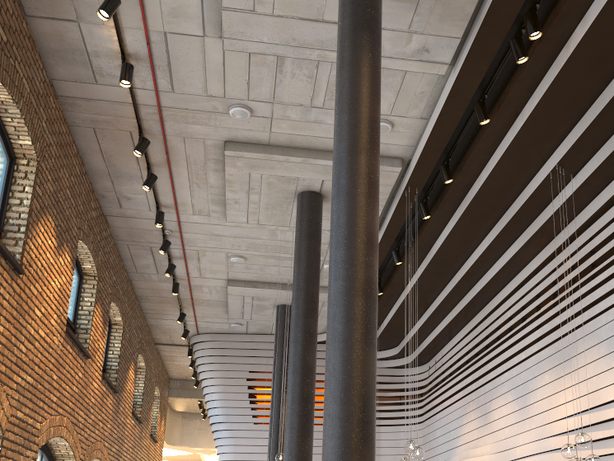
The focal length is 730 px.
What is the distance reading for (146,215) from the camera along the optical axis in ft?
38.9

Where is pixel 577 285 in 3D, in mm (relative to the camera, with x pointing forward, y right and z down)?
(9217, 3495, 707)

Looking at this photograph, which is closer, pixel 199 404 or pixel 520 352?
pixel 520 352

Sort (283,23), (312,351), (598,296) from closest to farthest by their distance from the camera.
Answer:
(283,23)
(598,296)
(312,351)

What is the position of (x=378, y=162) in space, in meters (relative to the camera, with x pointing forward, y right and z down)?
(5.79, 0.57, -0.53)

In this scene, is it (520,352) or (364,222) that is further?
(520,352)

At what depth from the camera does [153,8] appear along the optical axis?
740 centimetres

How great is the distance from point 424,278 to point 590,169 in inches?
191

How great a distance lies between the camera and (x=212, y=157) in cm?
1001

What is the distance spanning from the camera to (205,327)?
58.4 feet

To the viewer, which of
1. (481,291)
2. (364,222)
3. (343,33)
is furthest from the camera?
(481,291)

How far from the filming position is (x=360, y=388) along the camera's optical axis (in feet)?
16.3

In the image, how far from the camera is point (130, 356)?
15378 millimetres

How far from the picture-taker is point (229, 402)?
17.7 m

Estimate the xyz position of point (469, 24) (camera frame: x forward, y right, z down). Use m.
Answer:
(7.32, 1.60, -2.01)

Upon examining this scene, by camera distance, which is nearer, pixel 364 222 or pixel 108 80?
pixel 364 222

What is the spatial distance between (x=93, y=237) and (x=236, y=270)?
3.37 m

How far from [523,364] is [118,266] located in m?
7.34

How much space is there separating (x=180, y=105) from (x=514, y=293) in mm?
6176

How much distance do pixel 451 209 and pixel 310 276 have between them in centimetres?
238

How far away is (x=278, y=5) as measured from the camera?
7.04 meters

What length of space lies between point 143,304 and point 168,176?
20.9 ft

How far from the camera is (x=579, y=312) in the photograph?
9100mm
